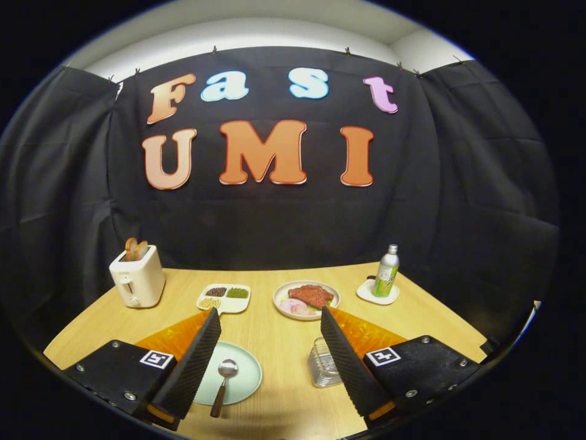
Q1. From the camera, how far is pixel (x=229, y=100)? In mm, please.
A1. About 689 mm.

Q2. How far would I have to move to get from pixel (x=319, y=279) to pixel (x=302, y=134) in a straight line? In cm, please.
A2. About 66.1 cm.

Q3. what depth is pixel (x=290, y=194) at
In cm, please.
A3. About 80.3 cm.

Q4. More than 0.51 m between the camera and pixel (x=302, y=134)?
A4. Yes.

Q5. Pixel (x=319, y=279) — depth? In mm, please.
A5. About 709 mm.

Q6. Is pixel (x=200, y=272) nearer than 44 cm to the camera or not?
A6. No.

